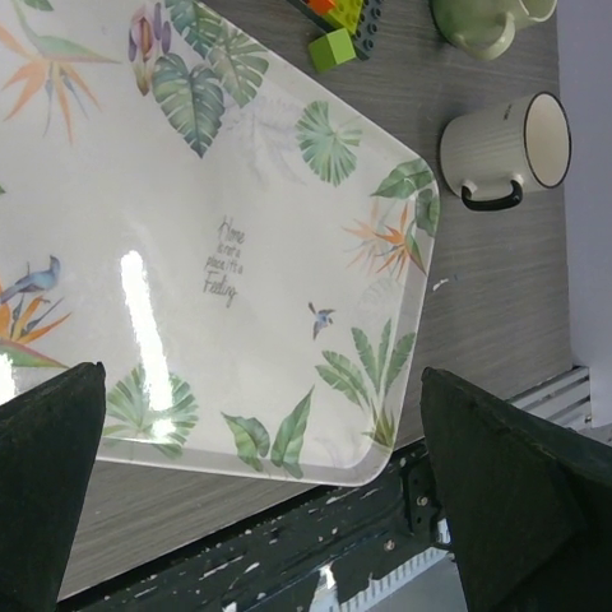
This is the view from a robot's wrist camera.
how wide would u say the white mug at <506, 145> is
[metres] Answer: about 0.122m
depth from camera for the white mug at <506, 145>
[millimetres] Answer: about 498mm
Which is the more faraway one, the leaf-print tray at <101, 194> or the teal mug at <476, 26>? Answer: the teal mug
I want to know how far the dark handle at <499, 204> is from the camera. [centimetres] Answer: about 50.3cm
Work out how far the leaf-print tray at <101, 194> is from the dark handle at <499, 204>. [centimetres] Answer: about 35.3cm
